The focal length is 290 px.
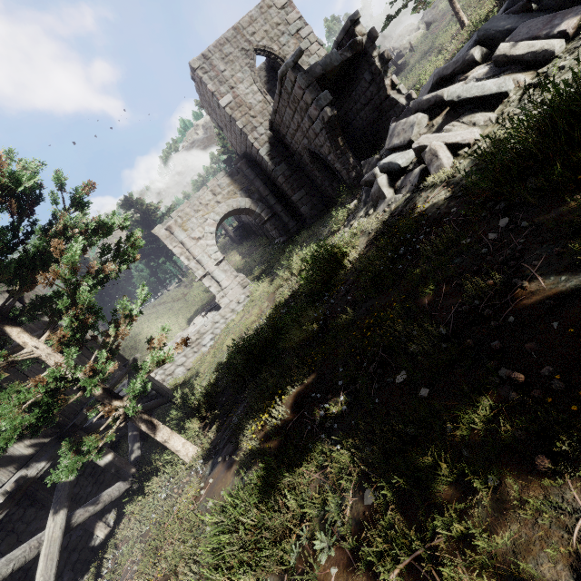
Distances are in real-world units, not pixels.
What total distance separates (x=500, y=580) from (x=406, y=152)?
7597mm

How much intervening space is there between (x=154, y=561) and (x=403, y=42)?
69561 mm

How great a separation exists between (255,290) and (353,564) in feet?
43.4

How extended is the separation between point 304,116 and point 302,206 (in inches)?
211

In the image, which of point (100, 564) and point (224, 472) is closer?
point (224, 472)

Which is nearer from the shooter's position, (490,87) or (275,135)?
(490,87)

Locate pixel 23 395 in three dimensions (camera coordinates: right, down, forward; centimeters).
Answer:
(-381, 149, 414)

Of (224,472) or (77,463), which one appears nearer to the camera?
(224,472)

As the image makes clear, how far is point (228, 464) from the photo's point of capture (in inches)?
183

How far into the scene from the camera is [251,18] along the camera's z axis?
1418 centimetres

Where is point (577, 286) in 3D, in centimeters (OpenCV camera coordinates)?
(203, -3, 205)

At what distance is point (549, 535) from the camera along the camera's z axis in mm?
1347

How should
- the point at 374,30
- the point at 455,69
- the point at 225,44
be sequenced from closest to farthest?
the point at 455,69 < the point at 374,30 < the point at 225,44

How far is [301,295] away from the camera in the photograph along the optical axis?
8031 mm

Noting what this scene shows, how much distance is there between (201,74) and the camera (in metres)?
14.2

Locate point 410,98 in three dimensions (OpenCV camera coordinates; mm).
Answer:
(4603, -7348, 11117)

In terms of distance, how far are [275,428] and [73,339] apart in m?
4.15

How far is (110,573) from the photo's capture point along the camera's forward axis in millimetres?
6633

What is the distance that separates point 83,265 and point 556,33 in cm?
6578

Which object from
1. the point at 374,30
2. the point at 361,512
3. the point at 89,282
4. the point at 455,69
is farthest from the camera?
the point at 374,30

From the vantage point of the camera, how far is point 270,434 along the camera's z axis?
386 cm

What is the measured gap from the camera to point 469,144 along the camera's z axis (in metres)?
5.19

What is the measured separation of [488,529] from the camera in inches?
60.7
